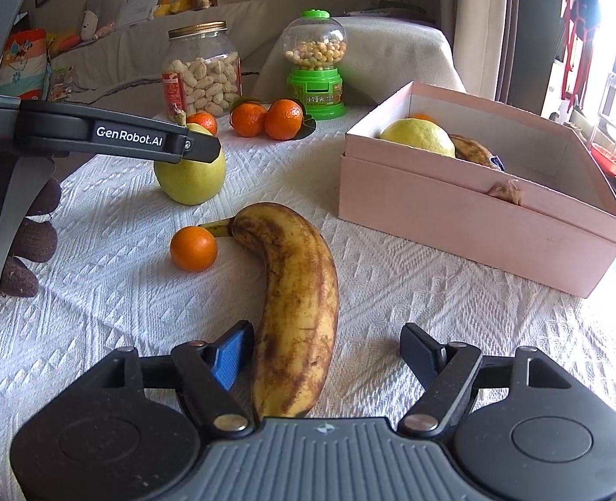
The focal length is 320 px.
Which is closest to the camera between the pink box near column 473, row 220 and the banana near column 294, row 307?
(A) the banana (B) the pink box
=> A
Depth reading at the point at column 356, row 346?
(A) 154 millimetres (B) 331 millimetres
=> A
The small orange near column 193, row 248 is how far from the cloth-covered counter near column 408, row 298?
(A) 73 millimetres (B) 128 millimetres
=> B
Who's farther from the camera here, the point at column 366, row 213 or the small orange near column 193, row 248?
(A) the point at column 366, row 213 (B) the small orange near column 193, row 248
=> A
